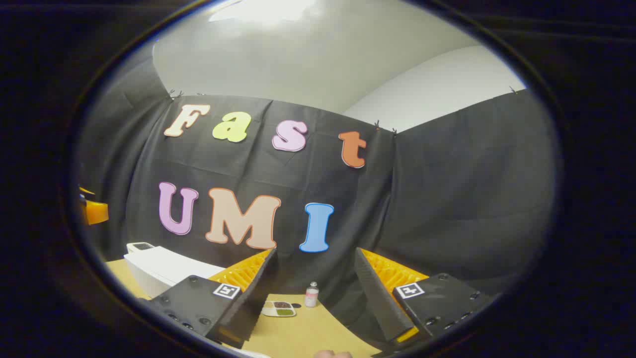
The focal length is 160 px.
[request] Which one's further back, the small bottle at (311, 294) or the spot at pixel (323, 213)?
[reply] When the small bottle at (311, 294) and the spot at pixel (323, 213) are compared by camera distance, the farther is the spot at pixel (323, 213).
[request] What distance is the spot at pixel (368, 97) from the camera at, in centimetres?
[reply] Relative to the camera, the spot at pixel (368, 97) sits at a depth of 188.9 cm.
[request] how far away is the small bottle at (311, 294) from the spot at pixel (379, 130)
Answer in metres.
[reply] The distance separating the spot at pixel (379, 130) and the small bottle at (311, 294) is roughly 1.304 m.
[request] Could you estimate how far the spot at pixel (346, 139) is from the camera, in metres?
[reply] The distance from the camera to the spot at pixel (346, 139) is 1.024 m.
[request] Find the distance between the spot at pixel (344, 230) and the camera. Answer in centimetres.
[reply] The depth of the spot at pixel (344, 230) is 90.2 cm.
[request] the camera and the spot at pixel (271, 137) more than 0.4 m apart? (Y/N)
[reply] Y
